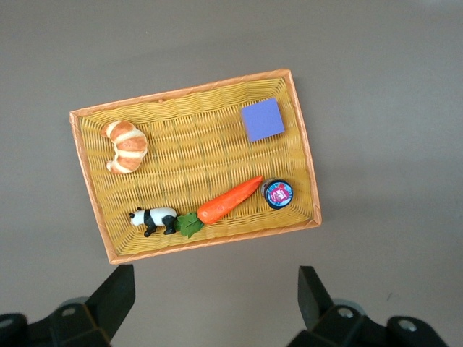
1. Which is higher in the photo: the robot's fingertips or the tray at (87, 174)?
The tray at (87, 174) is higher in the photo.
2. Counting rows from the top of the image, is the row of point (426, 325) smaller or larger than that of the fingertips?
The row number is larger for point (426, 325).
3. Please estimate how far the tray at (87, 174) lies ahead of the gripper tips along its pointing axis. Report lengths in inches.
Something like 13.2 inches.
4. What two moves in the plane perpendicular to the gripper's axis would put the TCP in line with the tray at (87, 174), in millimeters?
Go 251 millimeters left and 37 millimeters up.
